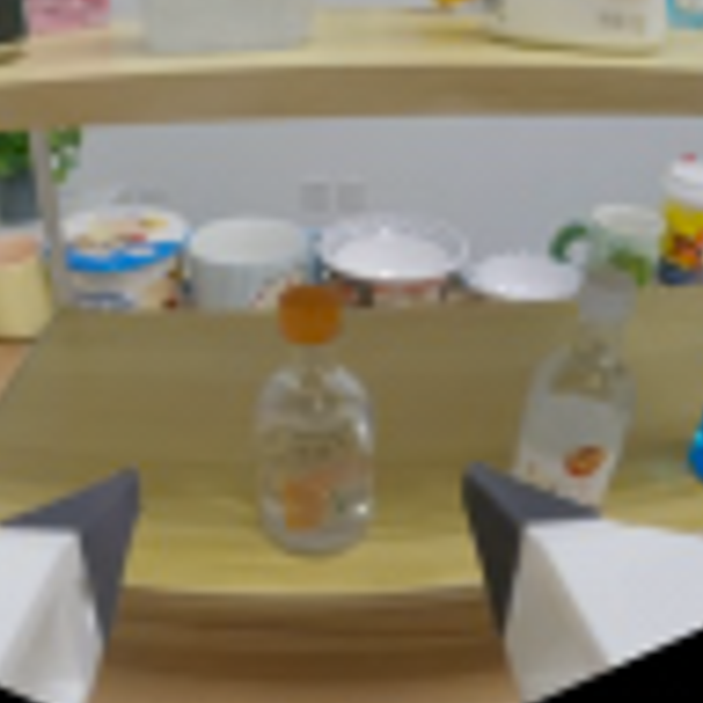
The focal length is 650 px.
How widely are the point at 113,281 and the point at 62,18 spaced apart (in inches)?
13.98

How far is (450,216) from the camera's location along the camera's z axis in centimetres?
208.9

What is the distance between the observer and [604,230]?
0.647 meters

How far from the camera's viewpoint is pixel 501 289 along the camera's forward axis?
2.114ft

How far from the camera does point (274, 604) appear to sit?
213 mm

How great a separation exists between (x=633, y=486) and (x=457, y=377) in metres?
0.108

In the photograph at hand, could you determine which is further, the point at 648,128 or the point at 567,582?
the point at 648,128

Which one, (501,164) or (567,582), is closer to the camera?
(567,582)

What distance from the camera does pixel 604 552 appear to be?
3.69 inches

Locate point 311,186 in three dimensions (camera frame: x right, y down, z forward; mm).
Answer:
(-127, -522, 1992)

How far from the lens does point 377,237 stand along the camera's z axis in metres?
0.661

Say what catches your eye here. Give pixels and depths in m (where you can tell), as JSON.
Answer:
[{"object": "white label", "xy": [574, 413], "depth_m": 0.200}, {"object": "shelf", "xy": [384, 76], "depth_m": 0.118}, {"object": "bench", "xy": [128, 413], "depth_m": 0.287}, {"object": "small clear bottle", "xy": [311, 435]}]

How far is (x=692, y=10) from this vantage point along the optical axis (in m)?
0.218

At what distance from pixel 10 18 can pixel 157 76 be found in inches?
2.38

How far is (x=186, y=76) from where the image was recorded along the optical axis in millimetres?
115

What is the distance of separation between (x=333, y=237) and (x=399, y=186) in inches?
57.02

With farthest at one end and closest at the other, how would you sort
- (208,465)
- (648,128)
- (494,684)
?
1. (648,128)
2. (494,684)
3. (208,465)

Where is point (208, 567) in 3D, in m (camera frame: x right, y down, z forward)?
(-0.048, 0.080, 0.218)
